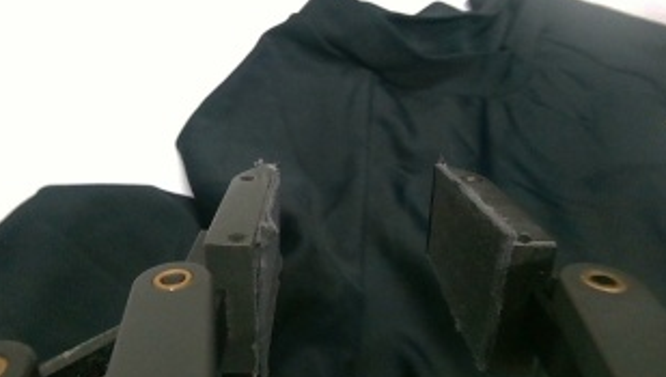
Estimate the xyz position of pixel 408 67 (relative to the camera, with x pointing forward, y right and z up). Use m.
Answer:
(0.228, 0.036, 0.058)

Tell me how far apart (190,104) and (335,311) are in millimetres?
96

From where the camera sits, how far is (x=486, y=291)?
8.4 cm

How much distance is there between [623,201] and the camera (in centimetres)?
21.8

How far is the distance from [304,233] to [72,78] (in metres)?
0.104

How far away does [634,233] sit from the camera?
20.9 cm

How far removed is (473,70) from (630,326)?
0.197 metres

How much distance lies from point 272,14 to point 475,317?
176mm

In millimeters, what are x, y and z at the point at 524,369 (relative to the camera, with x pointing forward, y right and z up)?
(83, 34, -32)

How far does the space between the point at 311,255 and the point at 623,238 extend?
0.460 feet

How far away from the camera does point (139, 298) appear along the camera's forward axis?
0.213 ft

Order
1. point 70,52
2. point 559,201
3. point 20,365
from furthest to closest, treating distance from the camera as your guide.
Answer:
point 559,201 → point 70,52 → point 20,365

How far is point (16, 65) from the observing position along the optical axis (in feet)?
0.539

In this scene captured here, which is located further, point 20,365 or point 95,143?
point 95,143

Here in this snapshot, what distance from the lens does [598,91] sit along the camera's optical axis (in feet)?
0.843

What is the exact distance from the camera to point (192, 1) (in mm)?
207

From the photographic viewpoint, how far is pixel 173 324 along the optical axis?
6.0 cm

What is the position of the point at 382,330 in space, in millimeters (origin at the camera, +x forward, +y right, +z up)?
(157, 16, -48)

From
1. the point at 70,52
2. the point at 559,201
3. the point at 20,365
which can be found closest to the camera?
the point at 20,365

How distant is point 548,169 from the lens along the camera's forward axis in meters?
0.221

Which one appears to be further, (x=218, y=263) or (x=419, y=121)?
(x=419, y=121)

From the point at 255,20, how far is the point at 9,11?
9.8 cm

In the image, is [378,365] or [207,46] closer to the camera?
[378,365]
